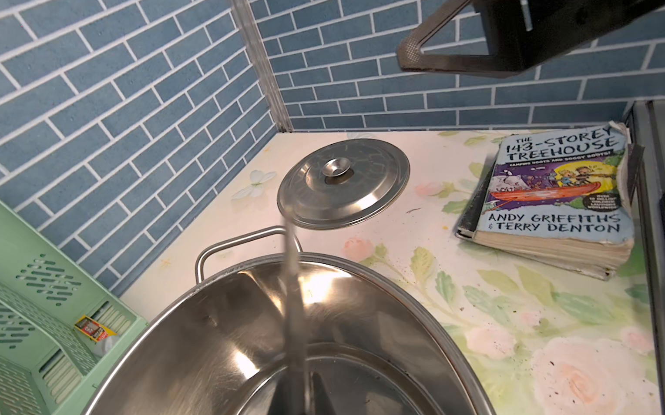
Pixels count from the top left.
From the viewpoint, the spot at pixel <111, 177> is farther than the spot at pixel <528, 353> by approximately 19.2 centimeters.
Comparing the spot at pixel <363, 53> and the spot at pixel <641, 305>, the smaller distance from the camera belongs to the spot at pixel <641, 305>.
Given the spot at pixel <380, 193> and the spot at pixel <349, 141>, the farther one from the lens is the spot at pixel <349, 141>.
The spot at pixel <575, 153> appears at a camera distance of 41.4 centimeters.
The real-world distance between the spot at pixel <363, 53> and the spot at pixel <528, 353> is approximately 57.0 centimeters.
